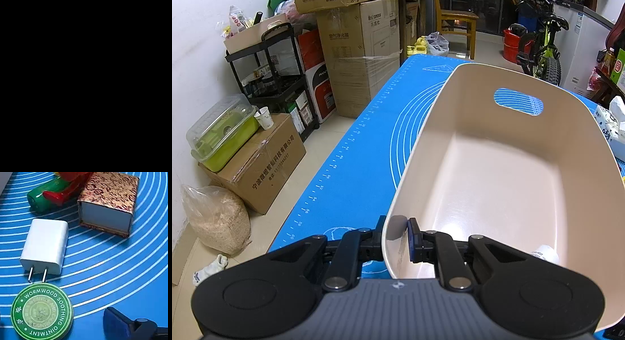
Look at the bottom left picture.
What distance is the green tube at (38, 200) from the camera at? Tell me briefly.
Depth: 20.1 centimeters.
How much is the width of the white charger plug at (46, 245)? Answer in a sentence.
It measures about 3.6 centimeters.
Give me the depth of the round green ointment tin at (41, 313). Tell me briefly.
Approximately 14.2 centimeters.
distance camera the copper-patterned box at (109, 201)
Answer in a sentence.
I'd estimate 16.9 centimeters.
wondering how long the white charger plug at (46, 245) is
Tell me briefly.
Approximately 5.1 centimeters.
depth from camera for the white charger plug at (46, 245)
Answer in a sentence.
The depth is 17.2 centimeters.
